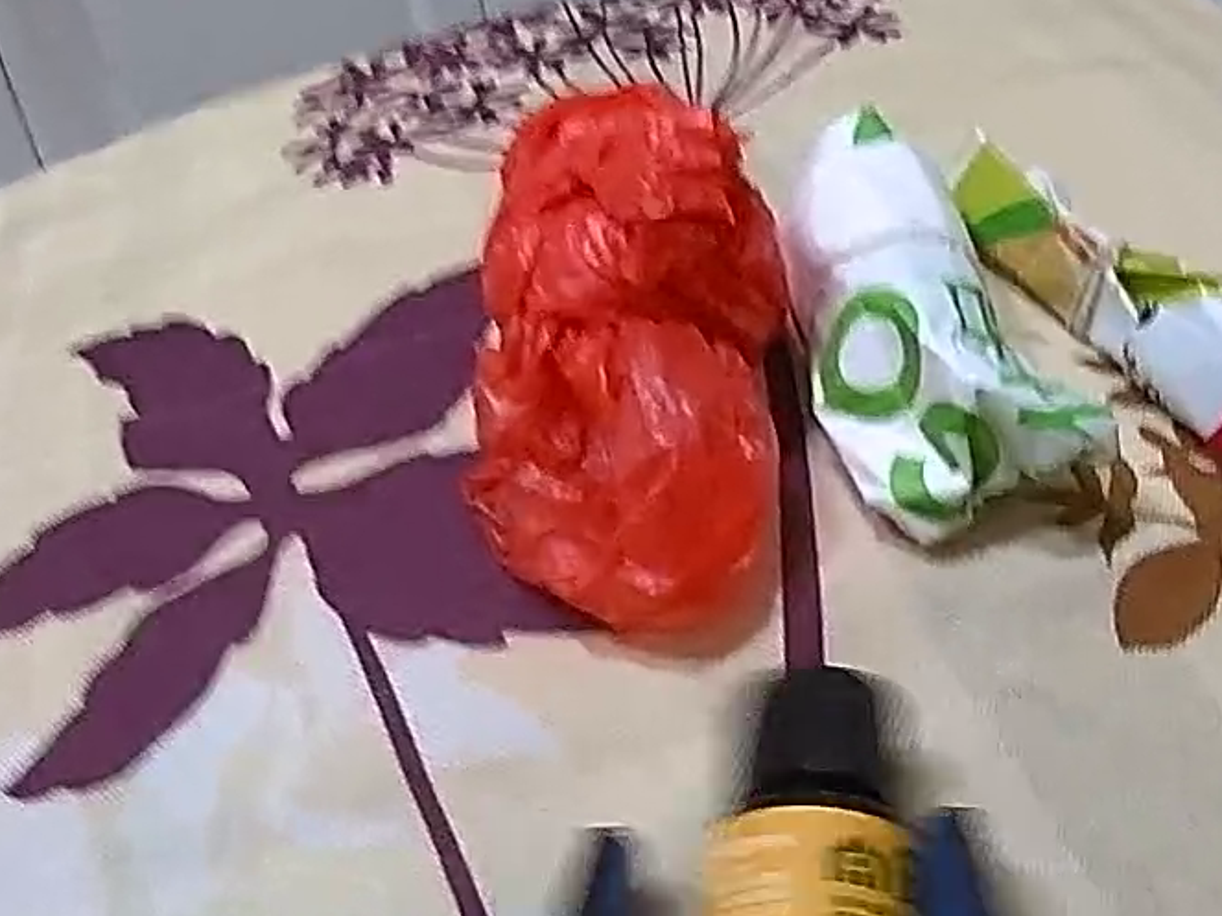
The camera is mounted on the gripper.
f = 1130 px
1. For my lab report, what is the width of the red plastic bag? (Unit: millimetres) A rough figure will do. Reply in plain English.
The true width of the red plastic bag is 41 mm.
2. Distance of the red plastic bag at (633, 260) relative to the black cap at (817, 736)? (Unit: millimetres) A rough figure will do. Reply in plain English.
From the black cap at (817, 736) to the red plastic bag at (633, 260) it is 72 mm.
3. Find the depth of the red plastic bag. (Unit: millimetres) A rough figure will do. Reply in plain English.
In camera coordinates, the red plastic bag has a depth of 152 mm.
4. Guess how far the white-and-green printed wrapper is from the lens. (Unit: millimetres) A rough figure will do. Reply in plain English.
The distance between the camera and the white-and-green printed wrapper comes out to 154 mm.
